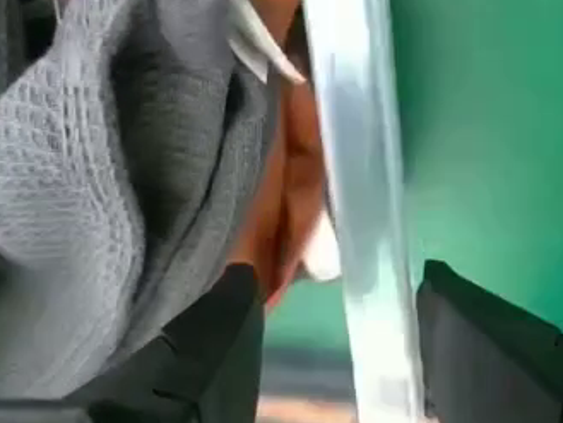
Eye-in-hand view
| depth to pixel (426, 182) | 20.0 cm |
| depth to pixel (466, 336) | 8.1 cm |
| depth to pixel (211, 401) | 6.3 cm |
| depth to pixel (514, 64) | 17.7 cm |
